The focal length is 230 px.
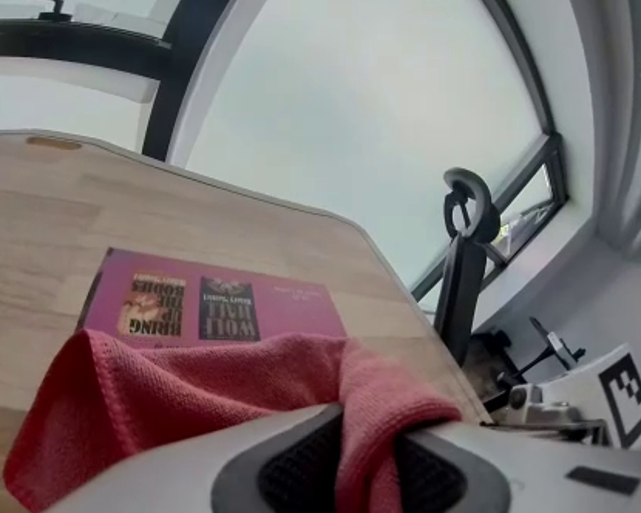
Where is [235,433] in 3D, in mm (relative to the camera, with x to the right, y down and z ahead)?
(-32, 61, 67)

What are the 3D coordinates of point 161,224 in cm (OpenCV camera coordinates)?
(-19.0, -4.2, 25.9)

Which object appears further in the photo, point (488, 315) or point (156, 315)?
point (488, 315)

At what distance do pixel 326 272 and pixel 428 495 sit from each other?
0.31 metres

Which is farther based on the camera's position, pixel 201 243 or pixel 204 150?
pixel 204 150

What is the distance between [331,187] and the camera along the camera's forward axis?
1.01 m

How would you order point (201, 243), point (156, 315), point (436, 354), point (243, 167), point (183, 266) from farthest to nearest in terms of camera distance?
point (243, 167) → point (436, 354) → point (201, 243) → point (183, 266) → point (156, 315)

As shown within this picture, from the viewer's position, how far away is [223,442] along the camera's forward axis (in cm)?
6.0

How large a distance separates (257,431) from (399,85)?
1.06 metres

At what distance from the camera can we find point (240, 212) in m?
0.37

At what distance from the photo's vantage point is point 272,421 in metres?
0.08

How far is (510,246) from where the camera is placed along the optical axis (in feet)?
6.08

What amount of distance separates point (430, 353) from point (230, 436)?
34.3 centimetres

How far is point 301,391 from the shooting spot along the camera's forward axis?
0.348 feet

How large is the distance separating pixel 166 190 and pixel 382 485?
0.40m

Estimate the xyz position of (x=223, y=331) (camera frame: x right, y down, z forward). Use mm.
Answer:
(-55, 40, 122)

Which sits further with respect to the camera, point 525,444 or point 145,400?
point 145,400

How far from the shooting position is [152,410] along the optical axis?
0.08 m

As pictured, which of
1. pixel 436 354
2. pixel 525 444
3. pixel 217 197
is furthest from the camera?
pixel 217 197

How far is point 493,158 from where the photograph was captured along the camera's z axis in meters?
1.12

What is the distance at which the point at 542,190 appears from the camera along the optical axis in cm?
152.4

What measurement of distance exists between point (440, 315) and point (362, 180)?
78.8cm

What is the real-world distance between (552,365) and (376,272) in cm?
310.4
